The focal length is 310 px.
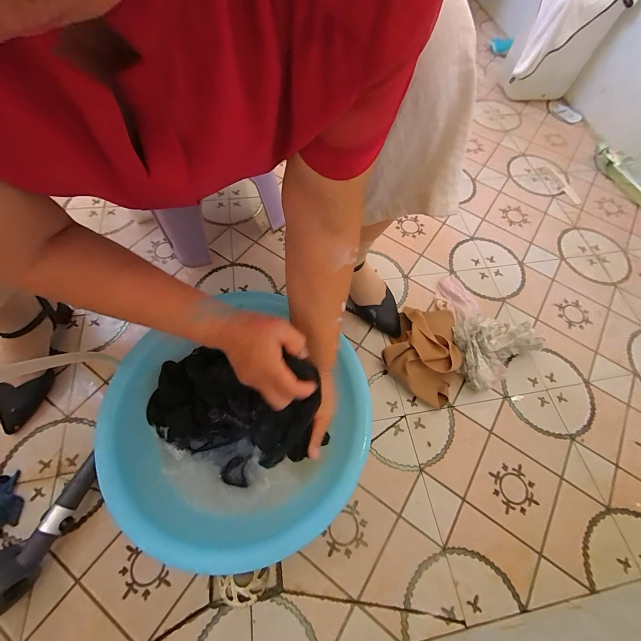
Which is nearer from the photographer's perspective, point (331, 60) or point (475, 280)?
point (331, 60)

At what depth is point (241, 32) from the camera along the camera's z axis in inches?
6.40

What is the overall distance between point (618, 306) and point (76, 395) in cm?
114.5

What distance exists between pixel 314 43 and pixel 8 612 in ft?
2.354

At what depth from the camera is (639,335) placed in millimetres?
666

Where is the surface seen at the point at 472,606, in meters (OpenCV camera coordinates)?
(0.220, 0.414, 0.442)

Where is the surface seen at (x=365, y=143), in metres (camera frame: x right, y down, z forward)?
(0.036, -0.142, 0.245)

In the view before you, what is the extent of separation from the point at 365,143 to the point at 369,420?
14.08 inches

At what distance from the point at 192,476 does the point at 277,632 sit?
24.1 centimetres

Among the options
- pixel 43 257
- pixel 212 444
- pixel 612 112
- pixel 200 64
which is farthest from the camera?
pixel 612 112

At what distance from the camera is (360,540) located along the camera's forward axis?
47.9 cm

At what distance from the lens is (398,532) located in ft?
1.594

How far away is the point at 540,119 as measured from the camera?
1.002m

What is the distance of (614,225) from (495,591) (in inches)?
35.96

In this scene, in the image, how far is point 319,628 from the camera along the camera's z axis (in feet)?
1.398

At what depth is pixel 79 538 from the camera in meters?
0.457

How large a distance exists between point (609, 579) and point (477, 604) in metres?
0.215

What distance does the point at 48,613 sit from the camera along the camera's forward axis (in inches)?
16.30

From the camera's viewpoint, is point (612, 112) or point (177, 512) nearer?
point (177, 512)

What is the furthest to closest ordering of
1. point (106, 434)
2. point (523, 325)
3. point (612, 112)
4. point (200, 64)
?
point (612, 112) > point (523, 325) > point (106, 434) > point (200, 64)

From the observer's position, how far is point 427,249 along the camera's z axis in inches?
29.39

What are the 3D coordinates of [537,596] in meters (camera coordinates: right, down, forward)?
(0.318, 0.404, 0.447)

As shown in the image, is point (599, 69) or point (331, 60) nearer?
point (331, 60)
